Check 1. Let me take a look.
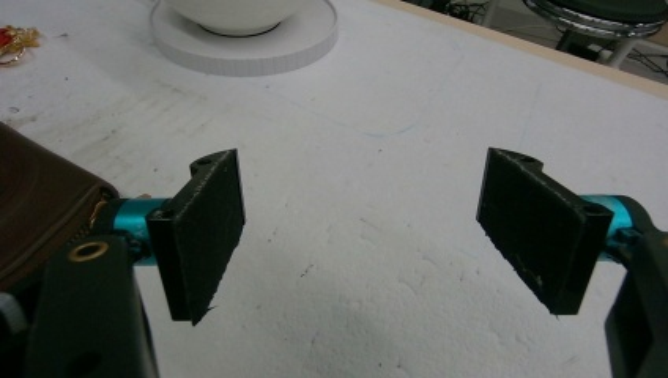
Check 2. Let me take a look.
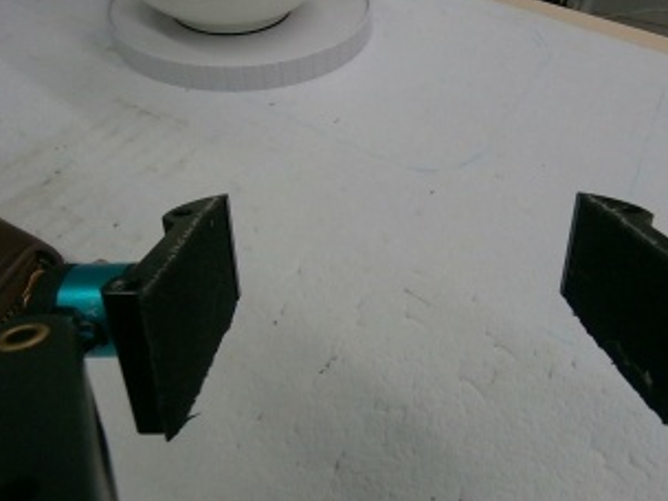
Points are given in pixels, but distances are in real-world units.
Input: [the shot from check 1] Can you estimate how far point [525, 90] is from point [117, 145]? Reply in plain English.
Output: A string stretched from point [117, 145] to point [525, 90] would measure 0.306 metres.
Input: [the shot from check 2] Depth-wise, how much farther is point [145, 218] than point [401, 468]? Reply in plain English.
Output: Seen from the camera, point [145, 218] lies further off than point [401, 468] by about 0.066 metres.
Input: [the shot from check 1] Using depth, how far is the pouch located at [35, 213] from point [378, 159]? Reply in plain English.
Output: The Euclidean distance from the pouch located at [35, 213] to point [378, 159] measures 0.175 metres.
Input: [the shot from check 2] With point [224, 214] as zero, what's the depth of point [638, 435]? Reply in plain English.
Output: Behind point [224, 214], at a greater camera distance, sits point [638, 435], by 0.032 metres.
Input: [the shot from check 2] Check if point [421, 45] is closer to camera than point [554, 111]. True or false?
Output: false
